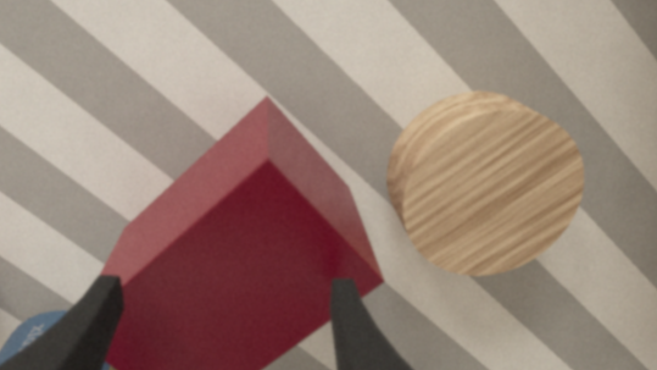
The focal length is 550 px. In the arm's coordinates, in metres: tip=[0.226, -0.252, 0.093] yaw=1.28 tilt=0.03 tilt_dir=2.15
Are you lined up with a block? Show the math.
Block: at (234, 264)
Going straight down, the gripper lands at: (228, 276)
Error right in the picture ≈ 0.002 m
Error up in the picture ≈ 0.004 m
Picture right, in the arm's axes = (cos(yaw), sin(yaw)) = (cos(1.28), sin(1.28)) = (0.287, 0.958)
Picture up, in the arm's axes = (-sin(yaw), cos(yaw)) = (-0.958, 0.287)
Move = error right × picture right + error up × picture up = 0.002 × (0.287, 0.958) + 0.004 × (-0.958, 0.287) = (-0.003, 0.003) m
Goal = tip + move = (0.226, -0.252) + (-0.003, 0.003) = (0.223, -0.249) m
Length of the move = √((-0.003)² + 0.003²) = 0.004 m
Lined up (within 0.02 m)? 0.004 < 0.02, so yes
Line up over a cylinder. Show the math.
Cylinder: at (484, 182)
Going straight down, the gripper lands at: (228, 276)
Error right in the picture ≈ 0.068 m
Error up in the picture ≈ 0.009 m
Picture right, in the arm's axes = (cos(yaw), sin(yaw)) = (cos(1.28), sin(1.28)) = (0.287, 0.958)
Picture up, in the arm's axes = (-sin(yaw), cos(yaw)) = (-0.958, 0.287)
Move = error right × picture right + error up × picture up = 0.068 × (0.287, 0.958) + 0.009 × (-0.958, 0.287) = (0.011, 0.068) m
Goal = tip + move = (0.226, -0.252) + (0.011, 0.068) = (0.237, -0.184) m
Length of the move = √(0.011² + 0.068²) = 0.069 m
Lined up already (within 0.02 m)? 0.069 ≥ 0.02, so no
